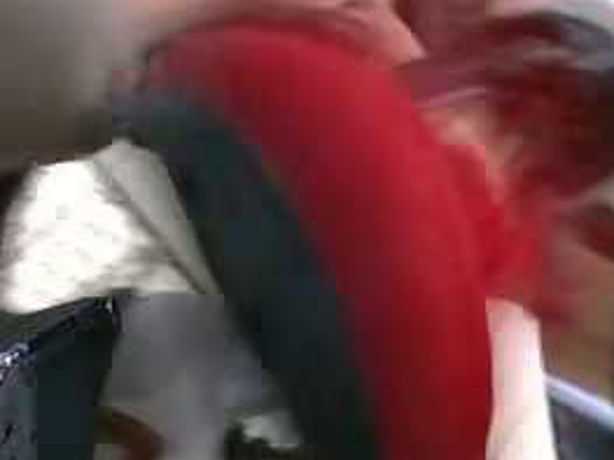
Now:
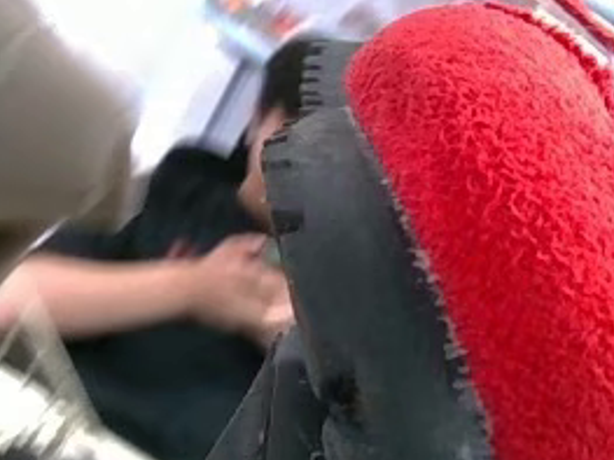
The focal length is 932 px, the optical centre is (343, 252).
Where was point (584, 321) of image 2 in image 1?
moved
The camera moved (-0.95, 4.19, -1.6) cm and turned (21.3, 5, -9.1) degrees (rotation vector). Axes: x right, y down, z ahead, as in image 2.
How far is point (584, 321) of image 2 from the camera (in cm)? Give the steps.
Match in image 1: it moved, so can't triangulate
Estimated depth ≈ 5.7 cm
